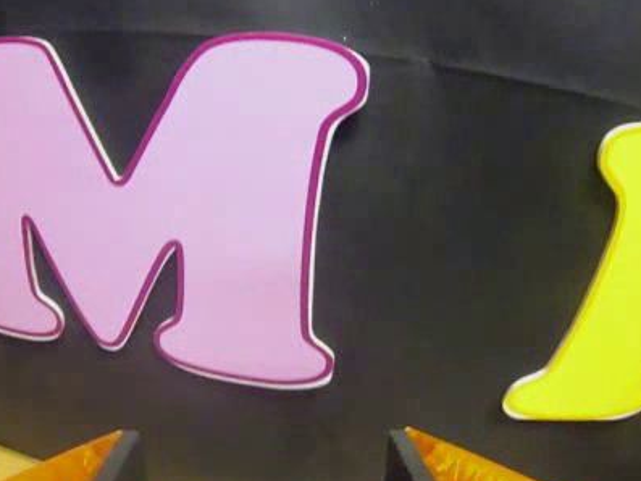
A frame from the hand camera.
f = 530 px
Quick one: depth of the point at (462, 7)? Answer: 29.1 cm.
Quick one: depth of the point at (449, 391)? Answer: 40.8 cm.
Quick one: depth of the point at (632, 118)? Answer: 29.9 cm.
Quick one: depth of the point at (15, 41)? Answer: 31.8 cm.
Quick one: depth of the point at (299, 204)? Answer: 35.2 cm.
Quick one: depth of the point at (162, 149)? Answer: 34.4 cm.
